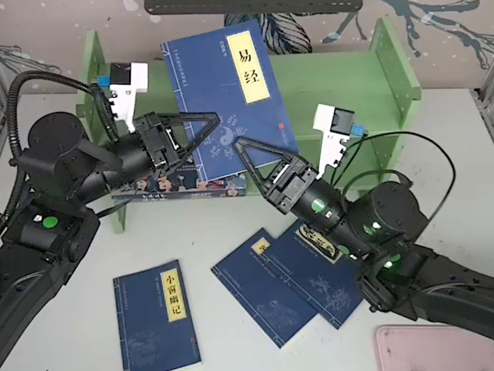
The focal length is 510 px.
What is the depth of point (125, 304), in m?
0.90
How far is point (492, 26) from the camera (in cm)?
112.4
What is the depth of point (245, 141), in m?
0.62
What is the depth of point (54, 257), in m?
0.52
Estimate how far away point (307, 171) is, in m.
0.58
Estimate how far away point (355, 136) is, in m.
0.62
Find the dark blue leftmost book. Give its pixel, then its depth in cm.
(157, 329), 86.5 cm
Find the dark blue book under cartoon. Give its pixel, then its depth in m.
(258, 272), 0.928 m
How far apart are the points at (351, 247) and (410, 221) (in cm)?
9.0
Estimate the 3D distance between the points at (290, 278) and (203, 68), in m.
0.45
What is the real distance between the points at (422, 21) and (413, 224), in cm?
72.0
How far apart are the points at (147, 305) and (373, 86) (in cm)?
54.7
